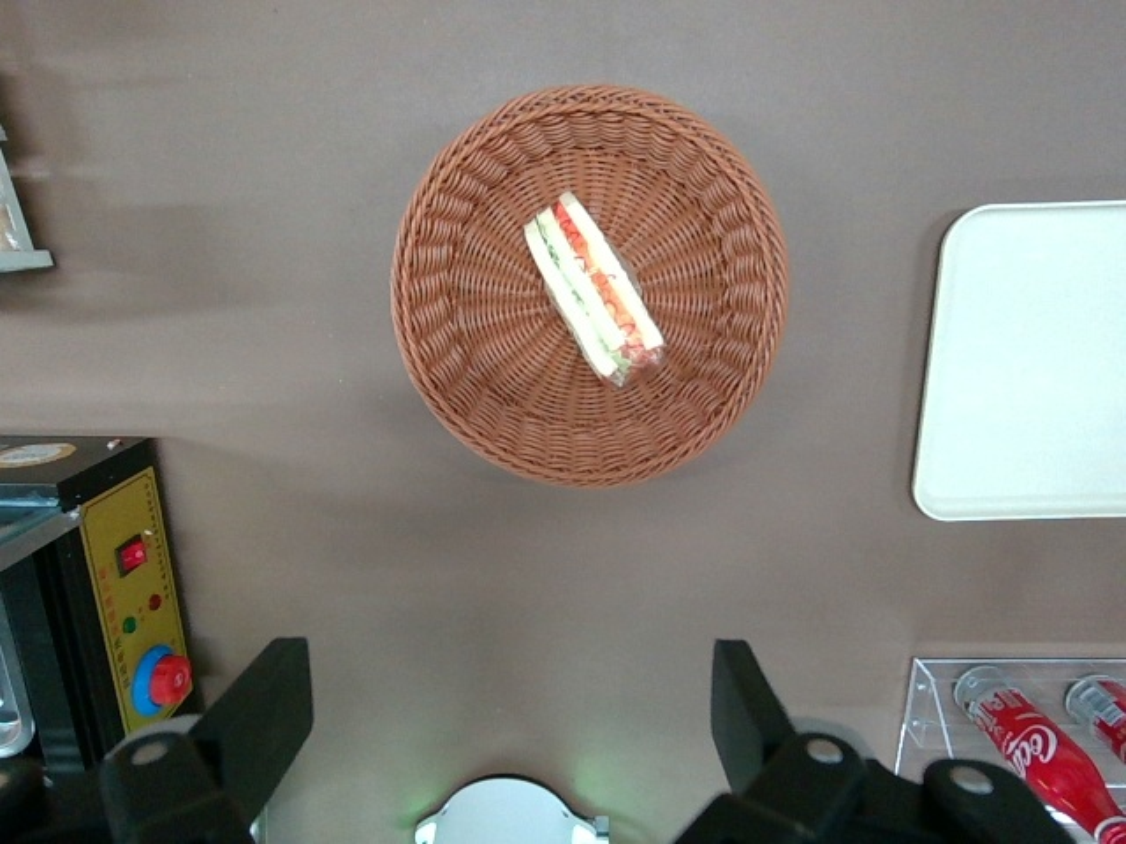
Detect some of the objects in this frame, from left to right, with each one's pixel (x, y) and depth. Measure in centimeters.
1. black and yellow machine: [94, 642]; 52.2 cm
2. brown wicker basket: [479, 334]; 55.7 cm
3. wrapped sandwich: [584, 278]; 46.9 cm
4. clear plastic bin: [935, 727]; 66.1 cm
5. white tray: [1024, 405]; 57.5 cm
6. red Coca-Cola bottle: [1038, 751]; 54.8 cm

